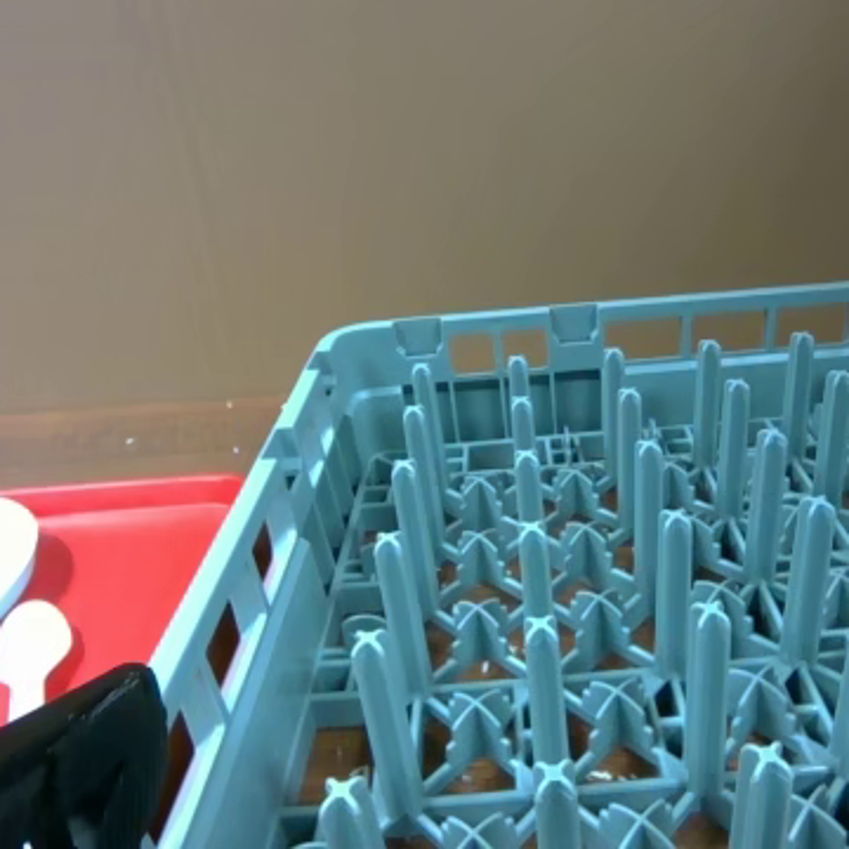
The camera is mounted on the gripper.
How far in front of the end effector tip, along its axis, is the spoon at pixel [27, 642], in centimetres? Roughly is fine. ~21 cm
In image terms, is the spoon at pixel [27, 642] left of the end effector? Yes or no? yes
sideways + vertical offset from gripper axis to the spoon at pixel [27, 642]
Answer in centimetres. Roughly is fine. 24 cm to the left, 17 cm down
